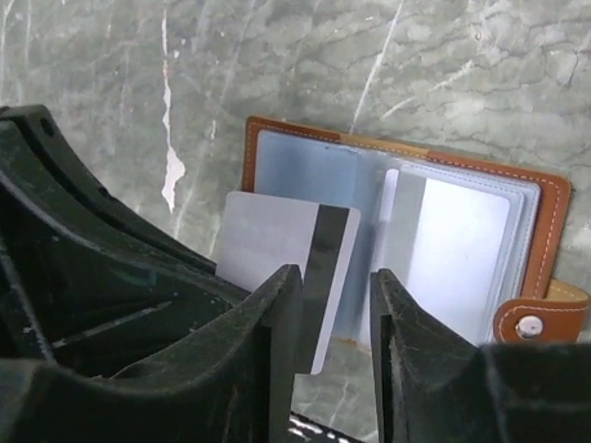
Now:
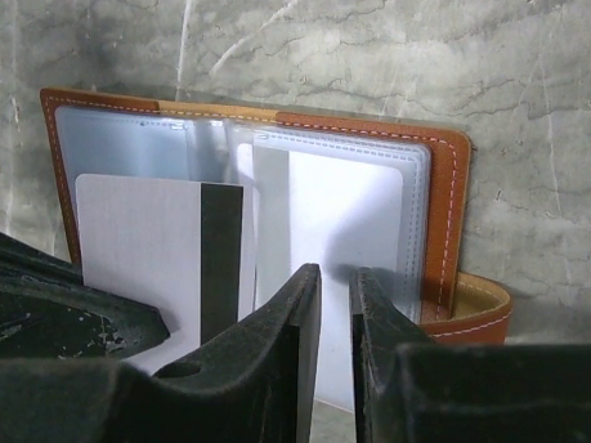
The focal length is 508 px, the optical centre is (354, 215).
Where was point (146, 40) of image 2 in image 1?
[334, 91]
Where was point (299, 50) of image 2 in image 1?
[452, 110]
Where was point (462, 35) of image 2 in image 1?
[574, 112]
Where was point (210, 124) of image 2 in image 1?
[376, 153]
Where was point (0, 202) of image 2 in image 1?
[179, 198]
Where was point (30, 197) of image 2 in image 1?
[206, 195]
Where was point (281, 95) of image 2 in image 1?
[433, 139]
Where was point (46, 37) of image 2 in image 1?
[254, 81]
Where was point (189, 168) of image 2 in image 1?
[356, 182]
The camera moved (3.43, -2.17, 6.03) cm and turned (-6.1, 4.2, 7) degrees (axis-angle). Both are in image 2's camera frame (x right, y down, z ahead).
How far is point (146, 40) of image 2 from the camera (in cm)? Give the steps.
In image 1: (334, 91)
Lens distortion: small
Without the rotation = (334, 91) rotated by (6.1, -4.2, -7) degrees = (276, 37)
Disparity in x = 276 - 146 = 130 px
Pixels from centre = 276 - 354 = -78 px
Depth = (focal length · move right - pixels from centre · move ahead) / disparity = (508 · 3.43 - (-78) · 6.03) / 130 = (1742.44 - (-470.34)) / 130 = 2212.78 / 130 = 17.0 cm
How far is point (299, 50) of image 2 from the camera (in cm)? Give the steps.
In image 1: (452, 110)
Lens distortion: small
Without the rotation = (452, 110) rotated by (6.1, -4.2, -7) degrees = (399, 44)
Disparity in x = 399 - 299 = 100 px
Pixels from centre = 399 - 354 = 45 px
Depth = (focal length · move right - pixels from centre · move ahead) / disparity = (508 · 3.43 - 45 · 6.03) / 100 = (1742.44 - 271.35) / 100 = 1471.09 / 100 = 14.7 cm
